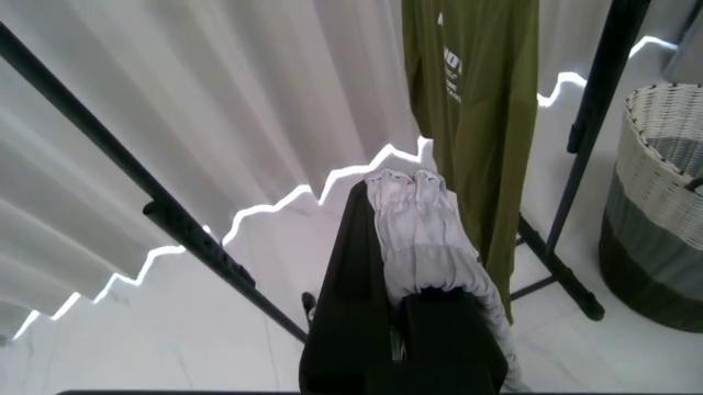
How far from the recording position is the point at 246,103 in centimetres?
110.2

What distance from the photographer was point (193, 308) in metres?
1.234

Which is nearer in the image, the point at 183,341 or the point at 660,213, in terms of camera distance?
the point at 660,213

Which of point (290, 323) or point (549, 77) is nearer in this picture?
point (290, 323)

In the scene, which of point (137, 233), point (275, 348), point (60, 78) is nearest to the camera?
point (60, 78)

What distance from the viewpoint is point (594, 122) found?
25.95 inches

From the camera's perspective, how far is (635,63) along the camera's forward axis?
4.836 ft

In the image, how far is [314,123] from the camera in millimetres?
1240

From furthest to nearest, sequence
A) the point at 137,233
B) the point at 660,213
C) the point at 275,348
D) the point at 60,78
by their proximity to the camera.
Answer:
the point at 137,233 → the point at 275,348 → the point at 60,78 → the point at 660,213

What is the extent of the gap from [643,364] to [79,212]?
1651mm

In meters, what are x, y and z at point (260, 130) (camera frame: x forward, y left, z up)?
(1.186, 0.293, 0.225)

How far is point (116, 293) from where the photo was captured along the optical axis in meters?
1.357

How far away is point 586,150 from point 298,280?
89.3cm

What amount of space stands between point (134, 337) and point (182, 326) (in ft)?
0.604

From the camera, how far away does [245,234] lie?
1387 mm

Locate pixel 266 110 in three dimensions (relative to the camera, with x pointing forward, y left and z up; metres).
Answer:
(1.140, 0.264, 0.280)

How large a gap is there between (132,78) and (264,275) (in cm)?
72.1

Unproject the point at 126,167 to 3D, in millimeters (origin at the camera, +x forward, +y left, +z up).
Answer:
(450, 282, 39)

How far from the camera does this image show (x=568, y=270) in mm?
994

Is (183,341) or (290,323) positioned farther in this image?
(183,341)

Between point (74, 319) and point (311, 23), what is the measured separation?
1368 mm

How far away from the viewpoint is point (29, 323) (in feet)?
4.448

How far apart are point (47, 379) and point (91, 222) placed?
554 millimetres
